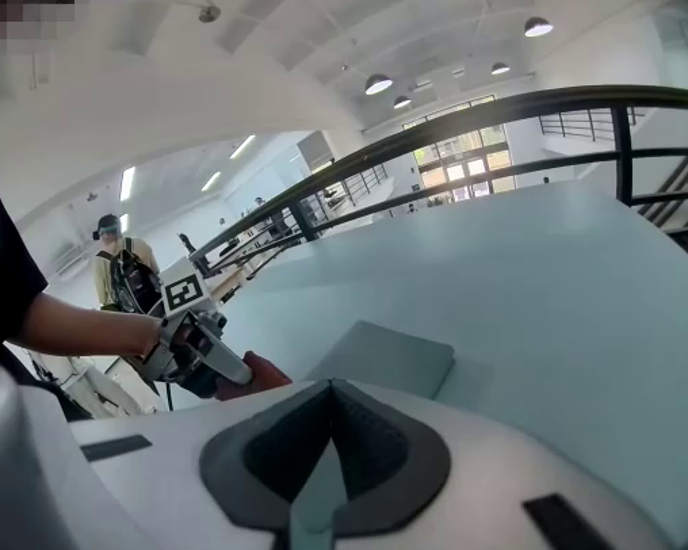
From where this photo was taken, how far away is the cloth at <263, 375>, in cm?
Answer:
That's 21.5 cm.
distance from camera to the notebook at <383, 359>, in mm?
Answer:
The depth is 227 mm.
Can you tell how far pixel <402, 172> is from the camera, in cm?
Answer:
I'd estimate 556.1 cm.
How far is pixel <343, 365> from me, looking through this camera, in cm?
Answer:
It's about 24.3 cm away.
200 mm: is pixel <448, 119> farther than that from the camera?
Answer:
Yes.
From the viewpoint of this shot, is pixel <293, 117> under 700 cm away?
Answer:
Yes.
